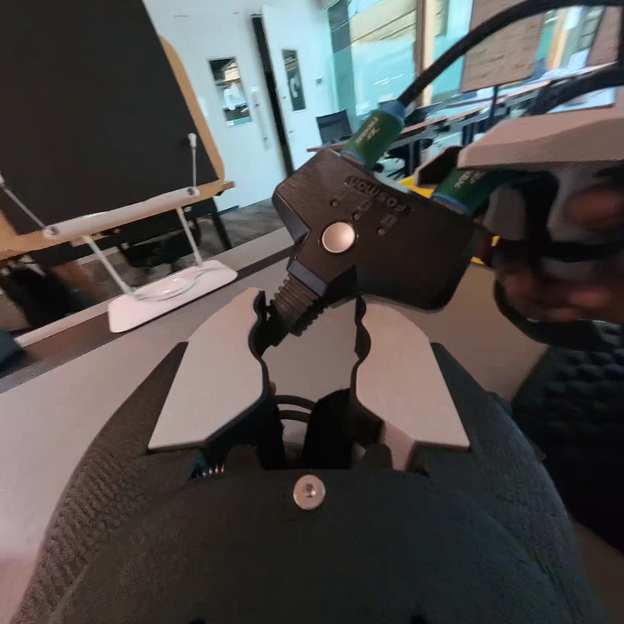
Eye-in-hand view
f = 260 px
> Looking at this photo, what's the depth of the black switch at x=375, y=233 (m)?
0.110 m
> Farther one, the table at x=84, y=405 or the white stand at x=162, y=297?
the white stand
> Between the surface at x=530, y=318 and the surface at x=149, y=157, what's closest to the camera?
the surface at x=530, y=318
